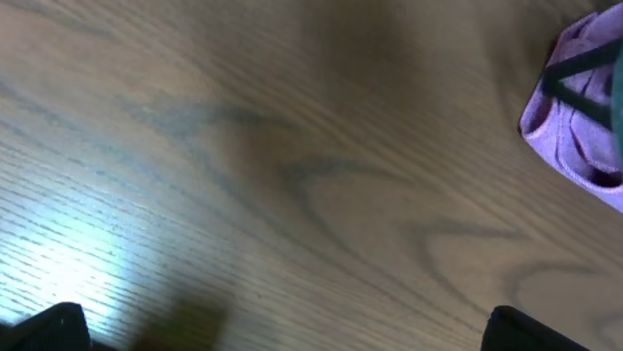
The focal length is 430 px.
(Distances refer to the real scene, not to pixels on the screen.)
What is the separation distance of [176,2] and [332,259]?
0.709ft

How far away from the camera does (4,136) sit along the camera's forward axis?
263mm

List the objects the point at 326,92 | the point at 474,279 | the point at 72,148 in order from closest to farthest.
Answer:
the point at 72,148 < the point at 326,92 < the point at 474,279

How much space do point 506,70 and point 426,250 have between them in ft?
0.538

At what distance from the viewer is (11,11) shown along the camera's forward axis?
0.867 ft

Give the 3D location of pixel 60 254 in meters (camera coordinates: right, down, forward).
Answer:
(-0.165, 0.052, 0.273)

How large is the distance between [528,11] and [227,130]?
0.901 ft

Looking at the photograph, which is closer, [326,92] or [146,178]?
[146,178]

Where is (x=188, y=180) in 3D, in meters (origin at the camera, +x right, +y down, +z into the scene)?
(-0.086, 0.004, 0.296)

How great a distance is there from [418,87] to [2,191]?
305 mm

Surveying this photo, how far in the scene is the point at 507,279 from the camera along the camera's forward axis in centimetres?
36.9

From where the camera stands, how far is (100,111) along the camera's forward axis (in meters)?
0.280

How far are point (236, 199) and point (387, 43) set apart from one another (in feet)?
0.547

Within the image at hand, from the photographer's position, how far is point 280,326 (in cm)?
31.5

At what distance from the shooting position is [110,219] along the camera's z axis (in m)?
0.281

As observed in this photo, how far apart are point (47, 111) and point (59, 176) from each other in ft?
0.143

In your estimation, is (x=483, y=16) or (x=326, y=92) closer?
(x=326, y=92)

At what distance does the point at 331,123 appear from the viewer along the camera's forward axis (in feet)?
1.070

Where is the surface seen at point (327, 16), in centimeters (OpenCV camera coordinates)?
(1.1, -11.9, 32.6)

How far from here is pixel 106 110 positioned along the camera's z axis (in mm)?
281

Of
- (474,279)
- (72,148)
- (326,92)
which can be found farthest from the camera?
(474,279)

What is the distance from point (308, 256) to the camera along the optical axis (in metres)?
0.321

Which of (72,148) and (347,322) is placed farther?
(347,322)
